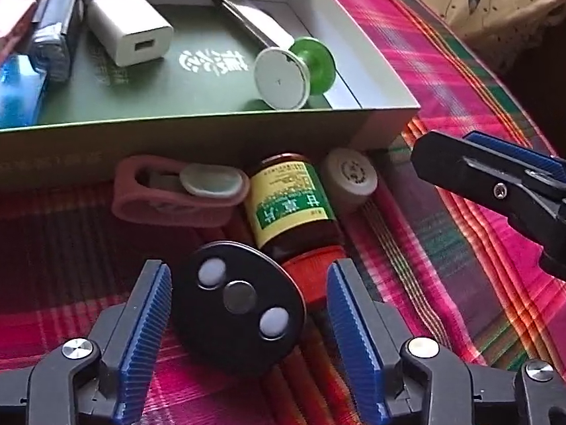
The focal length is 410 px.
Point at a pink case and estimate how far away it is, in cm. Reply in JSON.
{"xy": [174, 191], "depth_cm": 14.3}
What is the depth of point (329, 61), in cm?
20.9
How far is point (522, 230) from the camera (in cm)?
10.4
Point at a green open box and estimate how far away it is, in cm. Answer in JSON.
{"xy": [38, 153], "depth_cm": 12.8}
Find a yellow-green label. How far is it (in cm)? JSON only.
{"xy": [292, 202], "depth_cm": 14.4}
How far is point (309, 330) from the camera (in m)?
0.145
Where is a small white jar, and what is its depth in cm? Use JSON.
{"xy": [348, 171], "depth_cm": 17.9}
